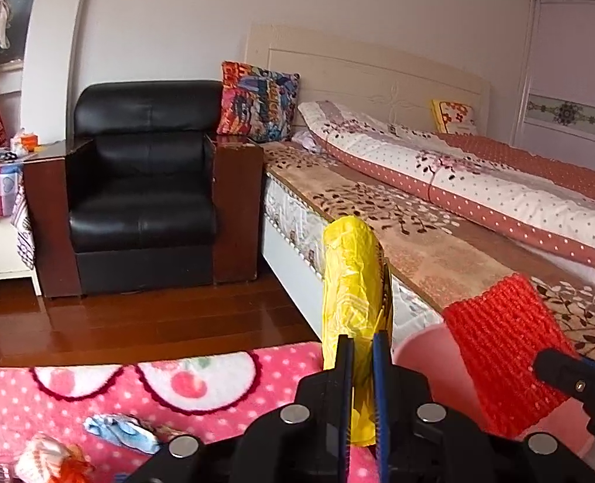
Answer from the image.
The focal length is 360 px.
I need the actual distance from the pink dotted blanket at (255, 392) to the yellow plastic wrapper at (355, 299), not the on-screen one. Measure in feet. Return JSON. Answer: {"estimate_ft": 0.7}
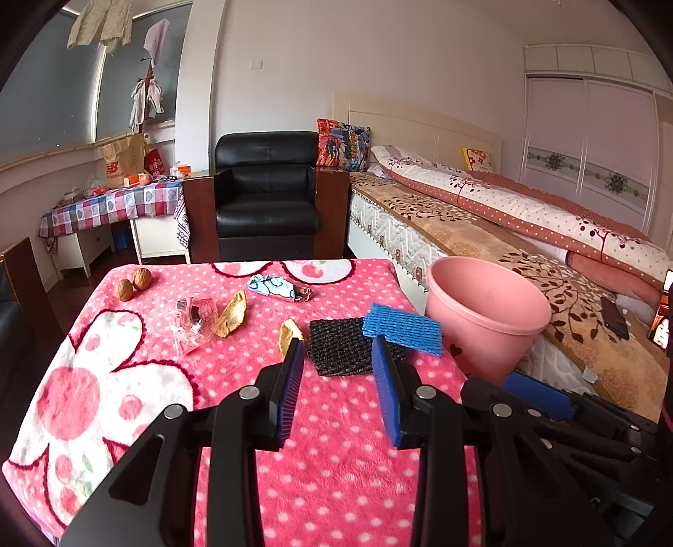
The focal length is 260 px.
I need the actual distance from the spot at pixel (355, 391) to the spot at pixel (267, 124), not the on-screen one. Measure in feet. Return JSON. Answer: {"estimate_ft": 6.5}
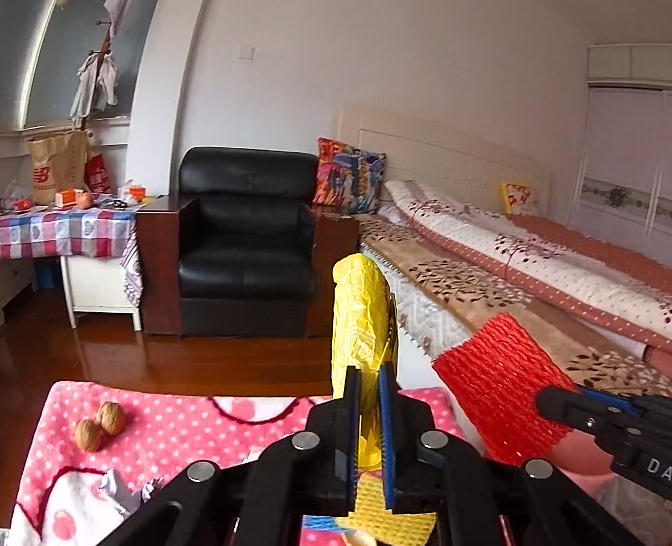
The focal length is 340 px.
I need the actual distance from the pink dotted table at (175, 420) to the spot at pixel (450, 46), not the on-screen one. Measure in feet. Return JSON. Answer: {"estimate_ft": 8.3}
